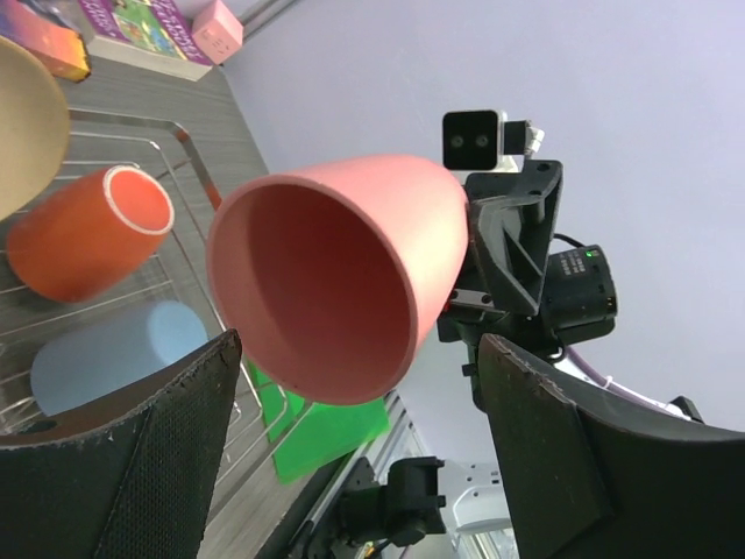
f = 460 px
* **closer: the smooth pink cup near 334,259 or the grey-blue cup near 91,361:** smooth pink cup
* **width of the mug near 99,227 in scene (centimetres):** 7.4
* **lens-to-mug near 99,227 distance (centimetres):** 31.5
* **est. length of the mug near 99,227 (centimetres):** 12.2
